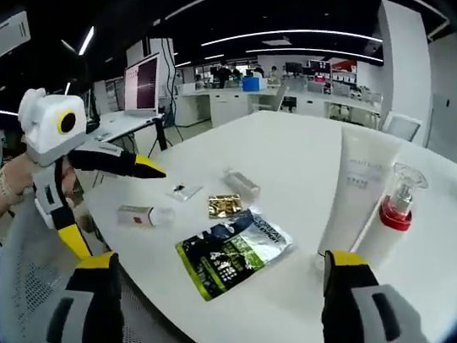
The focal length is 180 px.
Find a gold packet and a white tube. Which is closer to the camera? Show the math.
Gold packet: at (225, 206), depth ≈ 33.8 cm
White tube: at (369, 154), depth ≈ 11.4 cm
Depths: 11.4 < 33.8
Closer to the camera: white tube
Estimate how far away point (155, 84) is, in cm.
53.7
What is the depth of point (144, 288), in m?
0.194
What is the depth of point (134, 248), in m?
0.259
